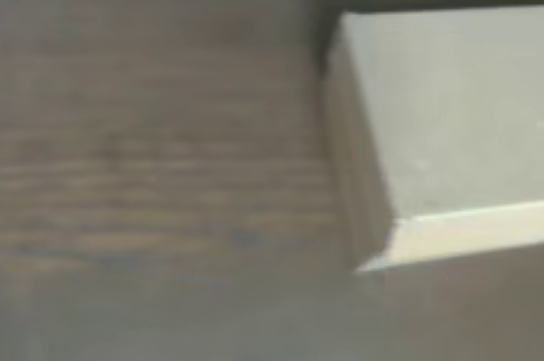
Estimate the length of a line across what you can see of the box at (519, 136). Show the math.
True size ≈ 14.3 cm
Opposite edges: (500, 10), (536, 243)
Apparent size = √((536 - 500)² + (243 - 10)²) = 236 px
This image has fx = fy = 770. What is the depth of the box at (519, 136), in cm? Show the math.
Depth = focal length × true size / apparent size = 770 × 14.3 / 236 = 46.7 cm
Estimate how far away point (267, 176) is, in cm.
52.0
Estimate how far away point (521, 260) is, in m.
0.551
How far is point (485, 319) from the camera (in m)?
0.537
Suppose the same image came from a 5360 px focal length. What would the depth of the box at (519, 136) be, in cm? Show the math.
Depth = focal length × true size / apparent size = 5360 × 14.3 / 236 = 324.8 cm
